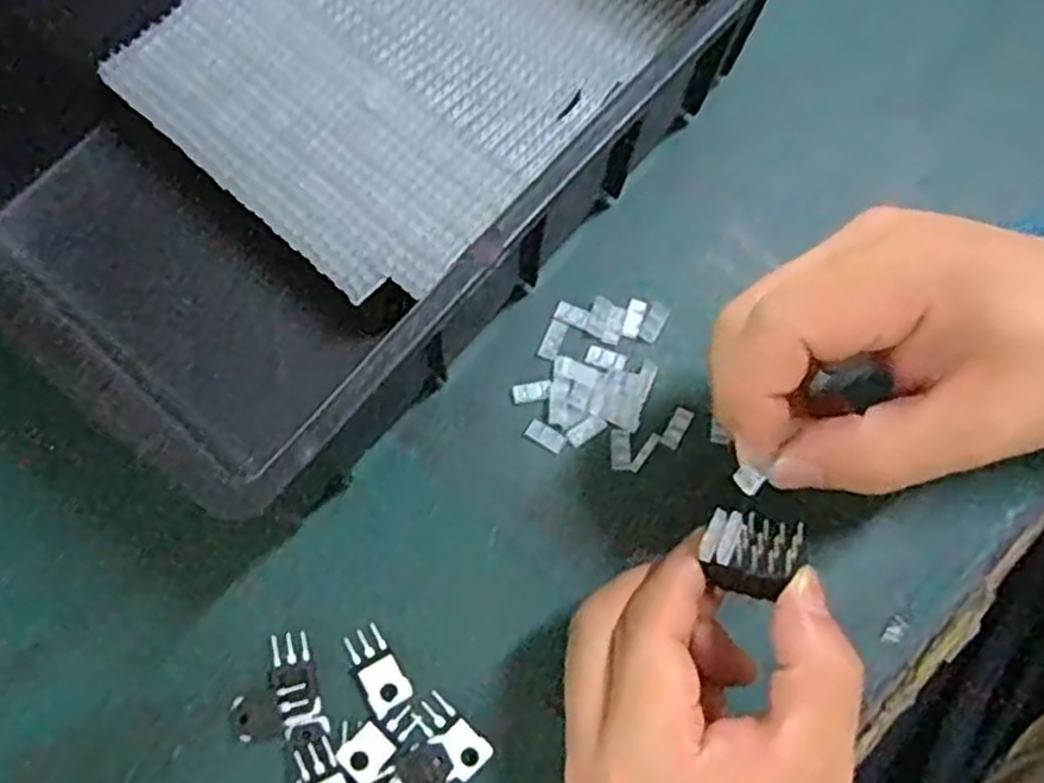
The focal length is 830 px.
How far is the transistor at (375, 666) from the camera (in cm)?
30.5
